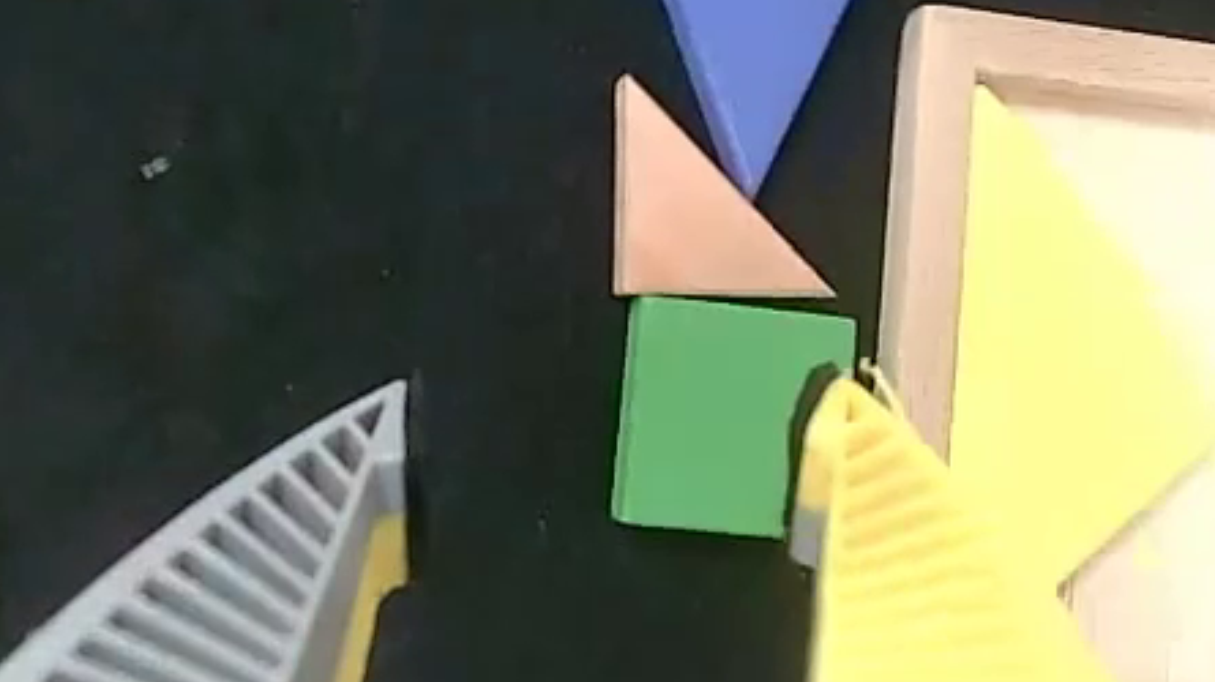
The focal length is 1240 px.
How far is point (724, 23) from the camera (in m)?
0.198
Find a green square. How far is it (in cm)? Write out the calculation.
Location: (716, 413)
Opposite edges: (721, 533), (744, 305)
Span in pixels = √((744 - 721)² + (533 - 305)²) = 229 px
True span ≈ 3.5 cm
Depth = focal length · true span / span in pixels = 1240 · 3.5 / 229 = 19.0 cm
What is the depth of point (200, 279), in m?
0.193
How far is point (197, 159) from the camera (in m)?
0.194
